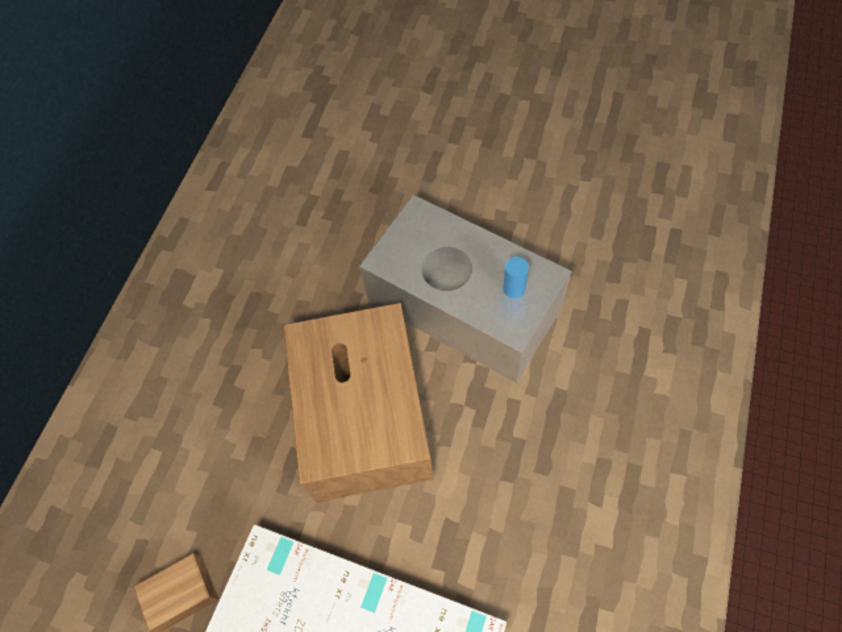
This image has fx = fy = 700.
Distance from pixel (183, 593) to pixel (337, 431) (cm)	14
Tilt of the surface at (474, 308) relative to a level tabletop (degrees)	0
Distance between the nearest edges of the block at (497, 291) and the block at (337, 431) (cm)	1
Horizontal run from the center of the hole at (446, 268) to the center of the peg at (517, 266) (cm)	5
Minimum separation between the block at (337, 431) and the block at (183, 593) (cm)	9
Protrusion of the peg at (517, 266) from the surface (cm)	3
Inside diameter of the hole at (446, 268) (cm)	4
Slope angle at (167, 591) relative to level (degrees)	0
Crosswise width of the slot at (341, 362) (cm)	1
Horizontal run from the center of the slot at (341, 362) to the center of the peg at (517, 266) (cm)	13
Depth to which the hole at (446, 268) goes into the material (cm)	4
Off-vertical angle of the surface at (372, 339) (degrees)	90
